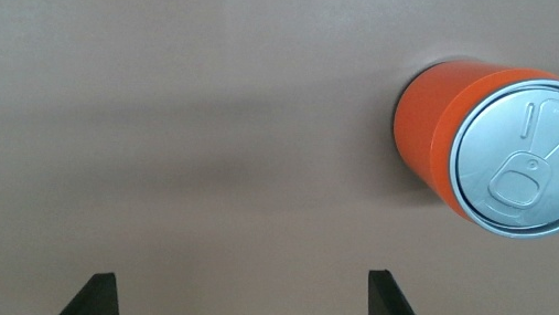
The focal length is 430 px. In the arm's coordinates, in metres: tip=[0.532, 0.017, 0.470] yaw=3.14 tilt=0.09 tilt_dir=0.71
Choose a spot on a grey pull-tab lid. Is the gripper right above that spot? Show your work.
Grey pull-tab lid: at (535, 150)
Where the gripper would land: (283, 106)
Error right in the image ≈ 0.259 m
Error up in the image ≈ -0.019 m
Image right, in the arm's axes = (cos(yaw), sin(yaw)) = (cos(3.14), sin(3.14)) = (-1.000, 0.002)
Image up, in the arm's axes = (-sin(yaw), cos(yaw)) = (-0.002, -1.000)
Move = error right · image right + error up · image up = 0.259 · (-1.000, 0.002) + (-0.019) · (-0.002, -1.000) = (-0.259, 0.020) m
Goal = tip + move = (0.532, 0.017) + (-0.259, 0.020) = (0.273, 0.037) m
Distance to move = √((-0.259)² + 0.020²) = 0.260 m
Lined up (within 0.02 m)? 0.260 ≥ 0.02, so no
